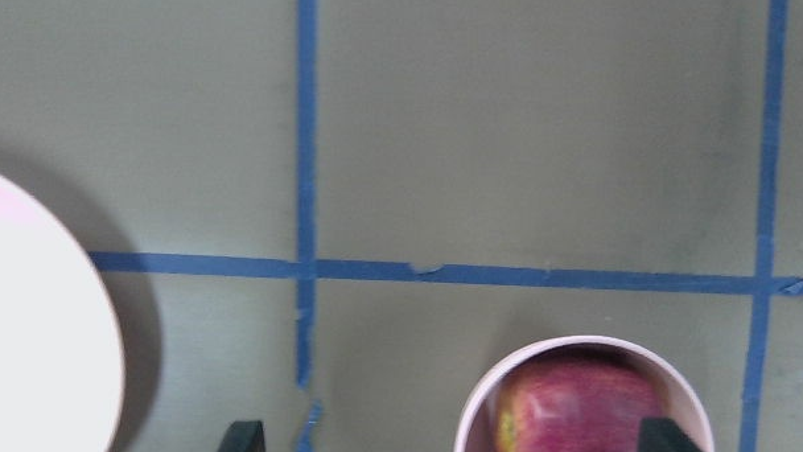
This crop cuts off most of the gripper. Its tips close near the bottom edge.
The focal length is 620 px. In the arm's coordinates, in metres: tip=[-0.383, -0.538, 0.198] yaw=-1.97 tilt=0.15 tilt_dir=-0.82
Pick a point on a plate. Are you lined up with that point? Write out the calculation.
Plate: at (45, 332)
Going straight down, the gripper lands at: (415, 343)
Offset right in the picture ≈ -0.184 m
Offset up in the picture ≈ 0.010 m
Picture right, in the arm's axes = (cos(yaw), sin(yaw)) = (cos(-1.97), sin(-1.97)) = (-0.389, -0.921)
Picture up, in the arm's axes = (-sin(yaw), cos(yaw)) = (0.921, -0.389)
Move = offset right × picture right + offset up × picture up = -0.184 × (-0.389, -0.921) + 0.010 × (0.921, -0.389) = (0.081, 0.166) m
Goal = tip + move = (-0.383, -0.538) + (0.081, 0.166) = (-0.302, -0.372) m
Distance to move = √(0.081² + 0.166²) = 0.185 m
Lined up (within 0.02 m)? 0.185 ≥ 0.02, so no
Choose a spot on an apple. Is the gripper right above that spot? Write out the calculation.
Apple: at (571, 409)
Going straight down, the gripper lands at: (415, 343)
Offset right in the picture ≈ 0.064 m
Offset up in the picture ≈ -0.022 m
Picture right, in the arm's axes = (cos(yaw), sin(yaw)) = (cos(-1.97), sin(-1.97)) = (-0.389, -0.921)
Picture up, in the arm's axes = (-sin(yaw), cos(yaw)) = (0.921, -0.389)
Move = offset right × picture right + offset up × picture up = 0.064 × (-0.389, -0.921) + (-0.022) × (0.921, -0.389) = (-0.045, -0.050) m
Goal = tip + move = (-0.383, -0.538) + (-0.045, -0.050) = (-0.428, -0.588) m
Distance to move = √((-0.045)² + (-0.050)²) = 0.067 m
Lined up (within 0.02 m)? 0.067 ≥ 0.02, so no
